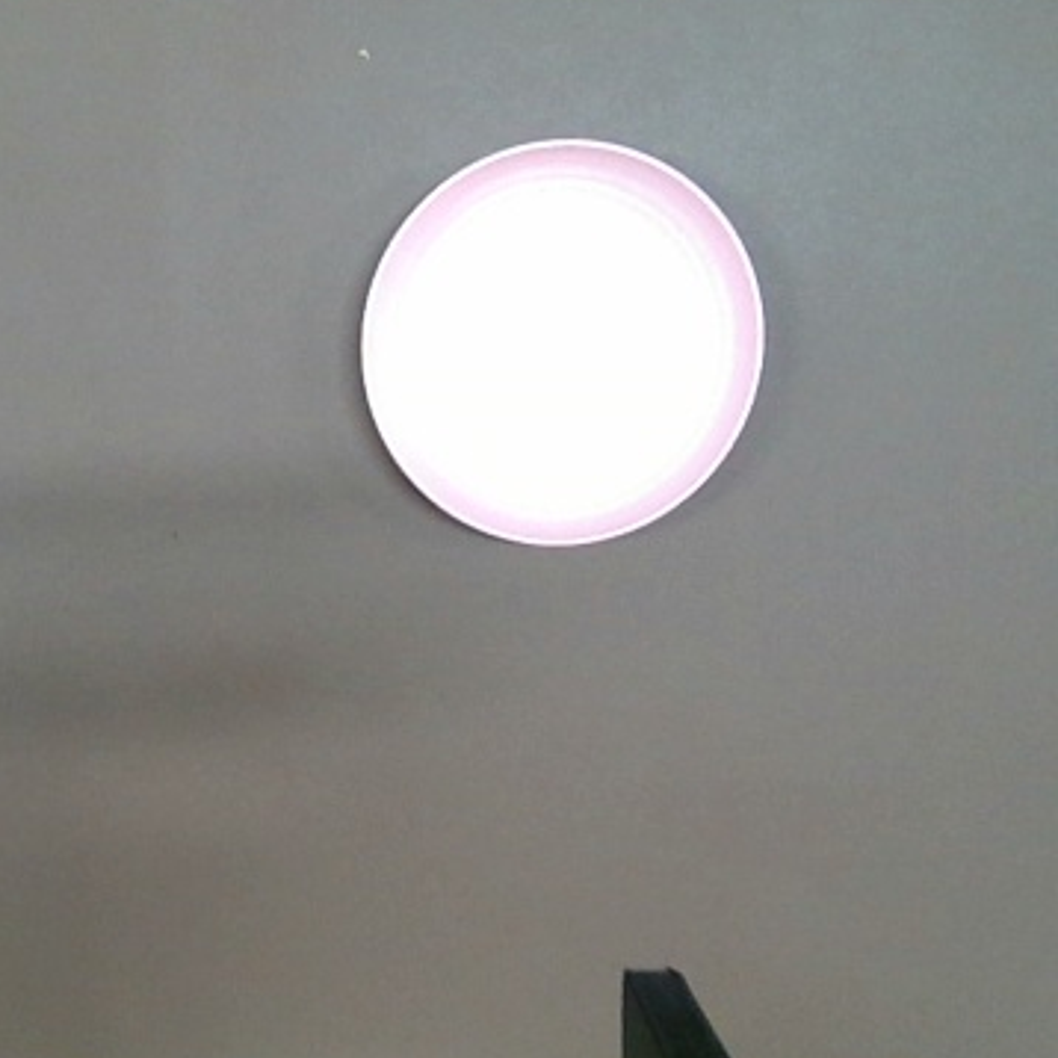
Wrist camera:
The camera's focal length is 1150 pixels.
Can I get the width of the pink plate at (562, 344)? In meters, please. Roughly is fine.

Roughly 0.20m.

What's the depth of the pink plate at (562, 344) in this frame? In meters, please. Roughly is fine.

Roughly 0.58m.

